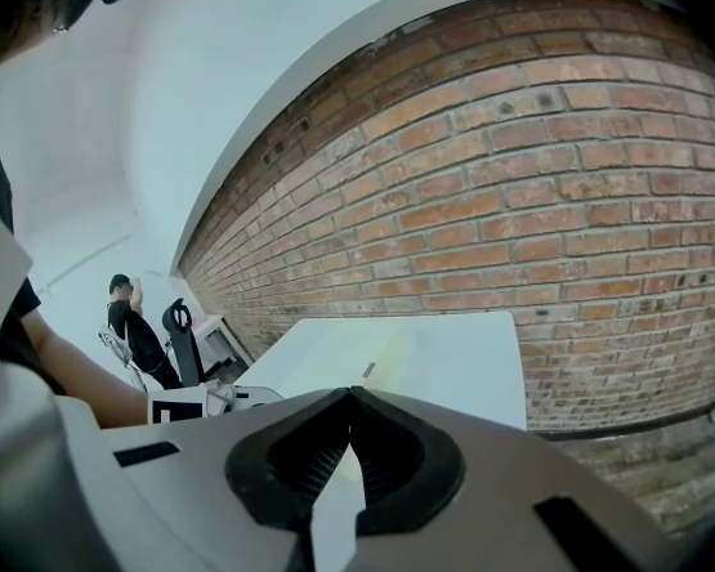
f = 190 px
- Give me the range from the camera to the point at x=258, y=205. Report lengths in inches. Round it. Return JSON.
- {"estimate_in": 27}
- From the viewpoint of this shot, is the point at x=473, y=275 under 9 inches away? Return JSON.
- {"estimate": false}
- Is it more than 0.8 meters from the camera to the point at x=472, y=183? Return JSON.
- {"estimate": false}
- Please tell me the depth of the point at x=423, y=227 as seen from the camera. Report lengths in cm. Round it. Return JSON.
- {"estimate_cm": 46}
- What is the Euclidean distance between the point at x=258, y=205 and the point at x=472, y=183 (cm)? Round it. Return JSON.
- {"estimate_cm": 72}
